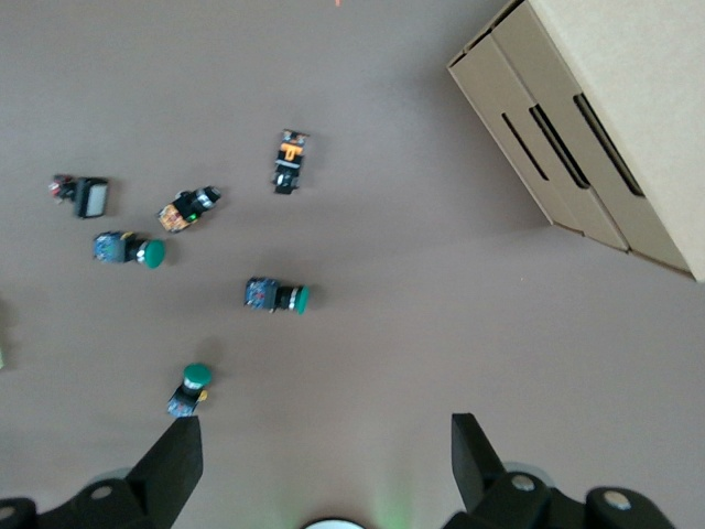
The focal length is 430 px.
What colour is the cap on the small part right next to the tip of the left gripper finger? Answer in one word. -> Green
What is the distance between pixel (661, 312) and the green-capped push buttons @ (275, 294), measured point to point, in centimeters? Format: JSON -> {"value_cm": 52.8}
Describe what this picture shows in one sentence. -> Several small switch-like electrical parts, some with green caps, lie scattered on a plain grey surface near a pale box with dark slots, with black gripper fingers at the bottom edge.
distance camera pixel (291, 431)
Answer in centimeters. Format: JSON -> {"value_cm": 63.9}
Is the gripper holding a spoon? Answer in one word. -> No
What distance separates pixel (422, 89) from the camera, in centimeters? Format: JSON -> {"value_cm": 50.9}
